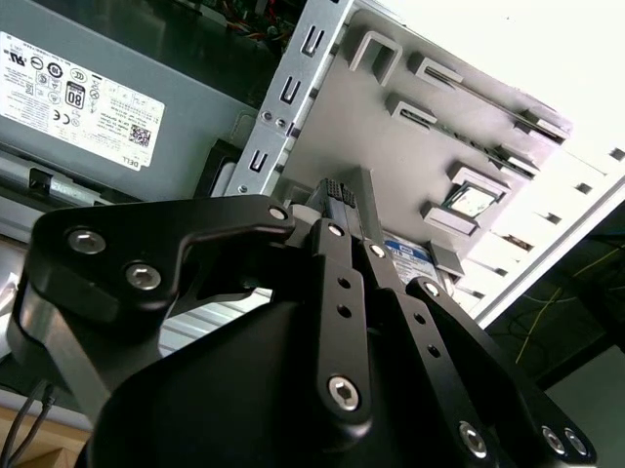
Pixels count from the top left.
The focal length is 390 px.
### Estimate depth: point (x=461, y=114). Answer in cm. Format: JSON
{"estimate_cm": 33.7}

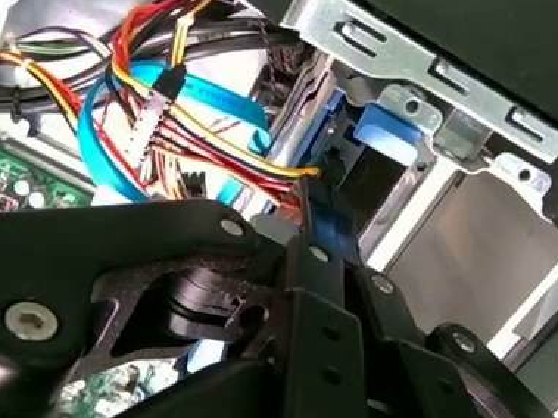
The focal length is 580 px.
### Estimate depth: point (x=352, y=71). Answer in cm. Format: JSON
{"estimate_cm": 16.0}

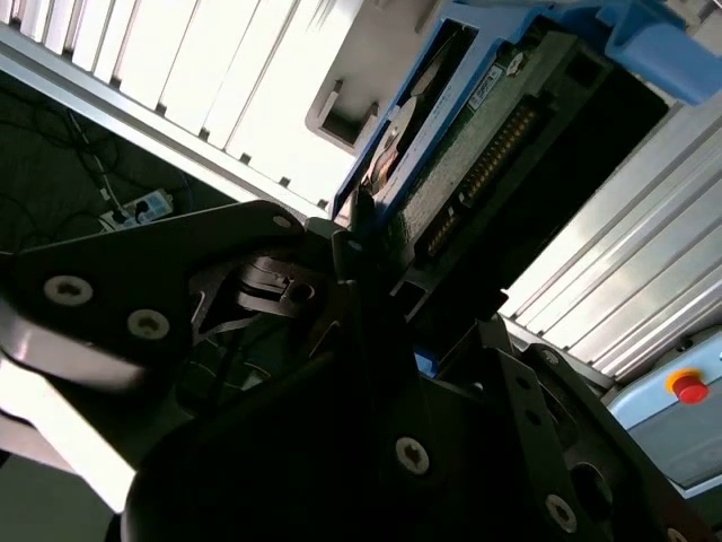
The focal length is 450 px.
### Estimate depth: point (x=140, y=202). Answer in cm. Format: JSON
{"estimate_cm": 132.9}

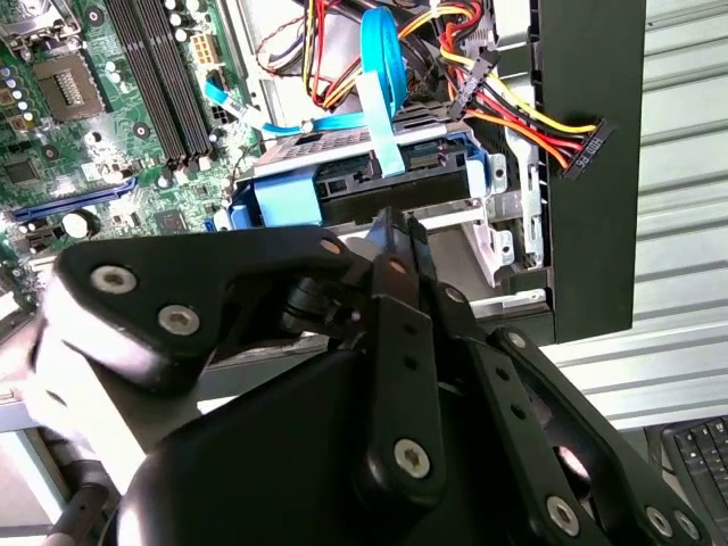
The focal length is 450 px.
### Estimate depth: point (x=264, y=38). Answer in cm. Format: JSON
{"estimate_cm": 30.2}

